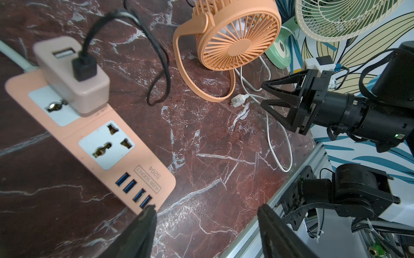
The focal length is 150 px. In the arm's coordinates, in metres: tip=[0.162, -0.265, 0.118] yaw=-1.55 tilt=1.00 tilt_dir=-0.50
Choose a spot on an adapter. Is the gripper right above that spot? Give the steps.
Adapter: at (72, 75)
Spot straight below the gripper: (161, 200)
Error right in the picture ≈ -0.088 m
Error up in the picture ≈ 0.081 m
Picture right, in the arm's axes = (cos(yaw), sin(yaw)) = (cos(-1.55), sin(-1.55)) = (0.021, -1.000)
Picture up, in the arm's axes = (-sin(yaw), cos(yaw)) = (1.000, 0.021)
Move = error right · picture right + error up · picture up = -0.088 · (0.021, -1.000) + 0.081 · (1.000, 0.021) = (0.079, 0.090) m
Goal = tip + move = (0.162, -0.265) + (0.079, 0.090) = (0.241, -0.175) m
Length of the move = √(0.079² + 0.090²) = 0.120 m
Lined up (within 0.02 m)? 0.120 ≥ 0.02, so no
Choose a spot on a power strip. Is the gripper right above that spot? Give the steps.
Power strip: at (105, 143)
Spot straight below the gripper: (161, 200)
Error right in the picture ≈ -0.060 m
Error up in the picture ≈ 0.050 m
Picture right, in the arm's axes = (cos(yaw), sin(yaw)) = (cos(-1.55), sin(-1.55)) = (0.021, -1.000)
Picture up, in the arm's axes = (-sin(yaw), cos(yaw)) = (1.000, 0.021)
Move = error right · picture right + error up · picture up = -0.060 · (0.021, -1.000) + 0.050 · (1.000, 0.021) = (0.049, 0.061) m
Goal = tip + move = (0.162, -0.265) + (0.049, 0.061) = (0.211, -0.204) m
Length of the move = √(0.049² + 0.061²) = 0.078 m
Lined up (within 0.02 m)? 0.078 ≥ 0.02, so no
